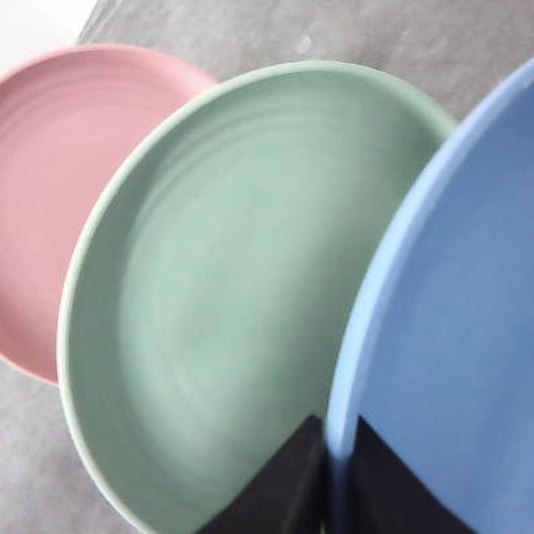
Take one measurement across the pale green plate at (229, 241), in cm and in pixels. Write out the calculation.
Physical span ≈ 17.0 cm
Edge pixels: (119, 509), (319, 63)
Apparent span = sqrt((319 - 119)^2 + (509 - 63)^2) = 489 px
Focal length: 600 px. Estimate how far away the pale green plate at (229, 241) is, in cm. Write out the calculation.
Depth = focal length * physical span / apparent span = 600 * 17.0 / 489 = 20.9 cm
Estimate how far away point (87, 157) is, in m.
0.35
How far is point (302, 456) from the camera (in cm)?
10.2
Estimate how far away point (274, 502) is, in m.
0.09
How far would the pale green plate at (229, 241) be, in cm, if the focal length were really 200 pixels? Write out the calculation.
Depth = focal length * physical span / apparent span = 200 * 17.0 / 489 = 7.0 cm
